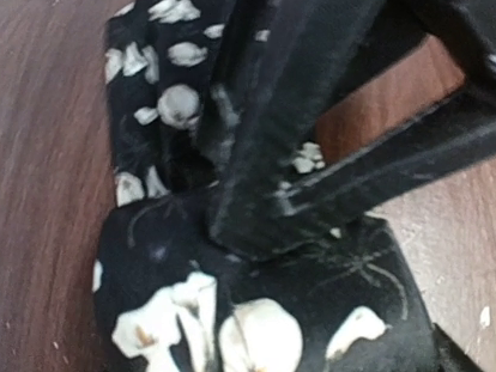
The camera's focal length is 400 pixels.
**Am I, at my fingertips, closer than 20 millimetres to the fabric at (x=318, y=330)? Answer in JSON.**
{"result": false}

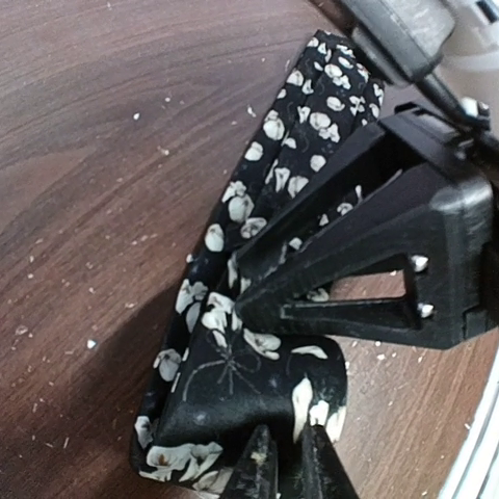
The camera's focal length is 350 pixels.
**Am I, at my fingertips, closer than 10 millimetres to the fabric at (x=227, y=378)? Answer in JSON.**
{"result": false}

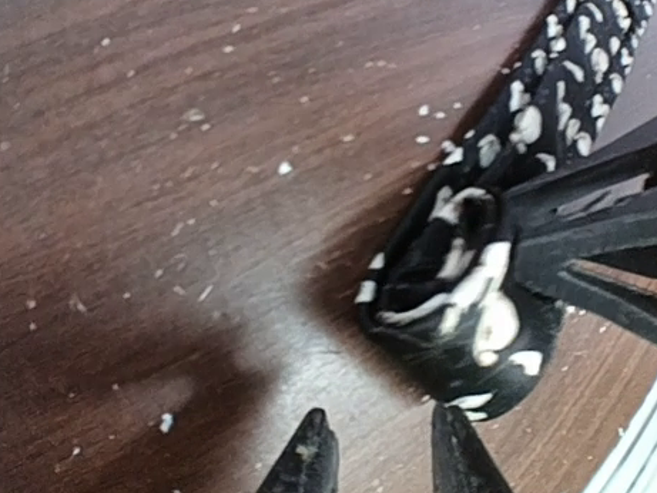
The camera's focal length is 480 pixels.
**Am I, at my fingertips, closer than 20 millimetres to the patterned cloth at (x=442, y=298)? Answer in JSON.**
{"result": false}

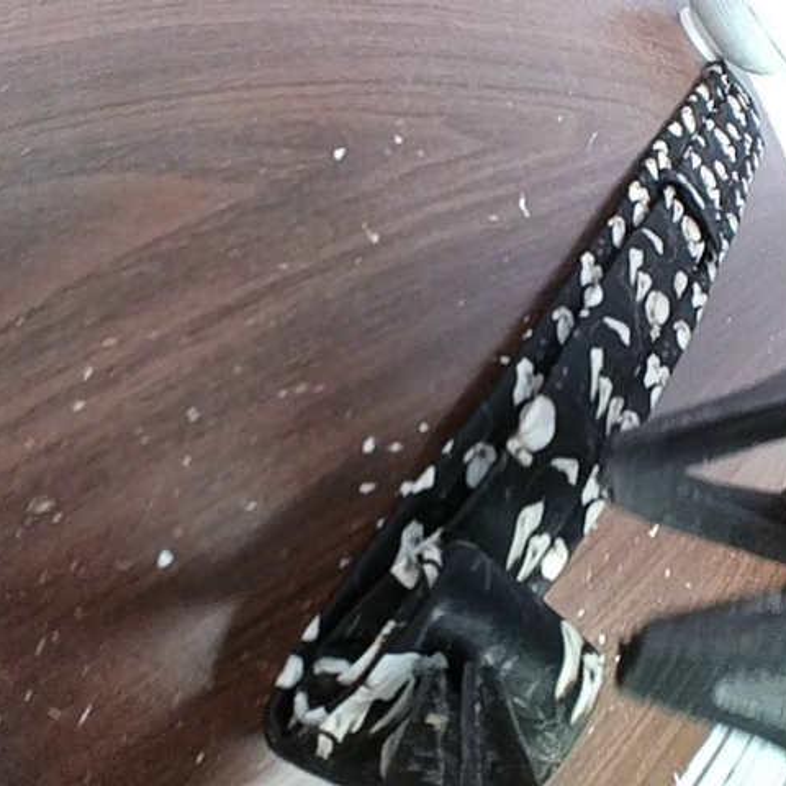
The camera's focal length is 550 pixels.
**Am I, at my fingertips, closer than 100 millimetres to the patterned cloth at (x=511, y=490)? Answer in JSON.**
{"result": true}

